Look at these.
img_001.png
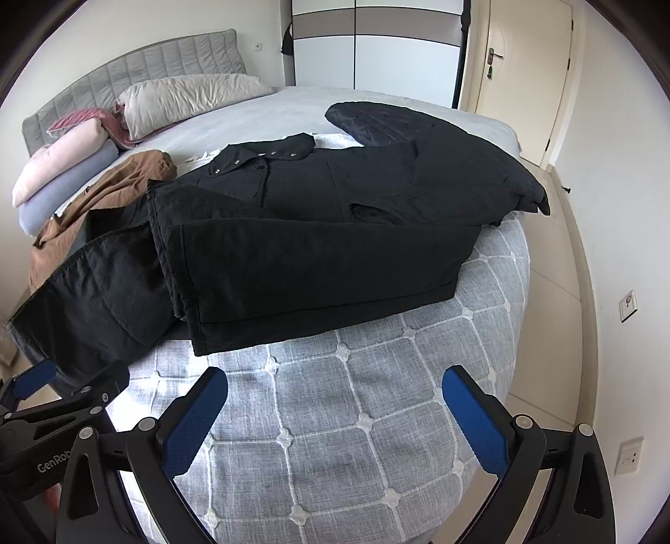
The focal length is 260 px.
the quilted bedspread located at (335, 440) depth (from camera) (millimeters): 181
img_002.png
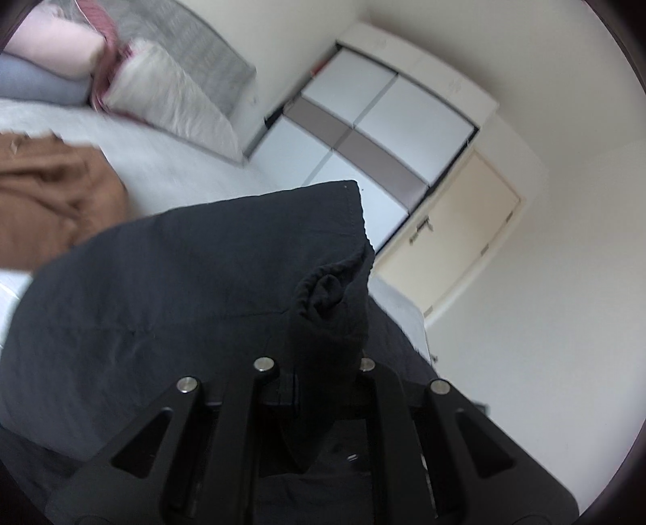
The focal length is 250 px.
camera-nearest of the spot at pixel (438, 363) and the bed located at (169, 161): bed located at (169, 161)
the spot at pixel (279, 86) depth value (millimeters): 1976
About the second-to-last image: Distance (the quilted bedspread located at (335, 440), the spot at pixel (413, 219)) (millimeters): 249
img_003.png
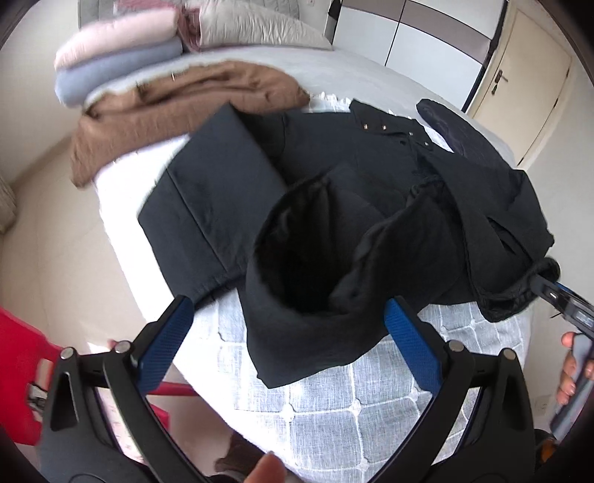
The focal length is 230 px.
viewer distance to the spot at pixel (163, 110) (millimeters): 354
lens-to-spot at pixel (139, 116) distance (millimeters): 341
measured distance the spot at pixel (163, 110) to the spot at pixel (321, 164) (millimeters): 326
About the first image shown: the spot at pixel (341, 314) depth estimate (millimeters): 205
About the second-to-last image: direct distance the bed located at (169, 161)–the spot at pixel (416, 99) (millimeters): 2133
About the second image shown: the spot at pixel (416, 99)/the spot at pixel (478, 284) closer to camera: spot at pixel (416, 99)
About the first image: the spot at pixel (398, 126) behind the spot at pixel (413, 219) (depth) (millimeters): 214
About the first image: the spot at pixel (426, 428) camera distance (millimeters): 180
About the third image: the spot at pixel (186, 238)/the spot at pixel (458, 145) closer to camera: spot at pixel (186, 238)
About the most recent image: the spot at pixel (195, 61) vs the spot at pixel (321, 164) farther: spot at pixel (195, 61)
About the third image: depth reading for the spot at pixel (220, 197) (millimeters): 247
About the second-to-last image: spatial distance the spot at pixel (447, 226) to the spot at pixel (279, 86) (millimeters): 2192
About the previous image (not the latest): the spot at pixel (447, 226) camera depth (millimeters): 2319
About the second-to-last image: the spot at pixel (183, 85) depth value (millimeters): 848
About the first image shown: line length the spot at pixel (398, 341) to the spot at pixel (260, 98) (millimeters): 1545
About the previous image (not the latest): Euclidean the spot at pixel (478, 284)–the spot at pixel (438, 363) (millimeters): 903
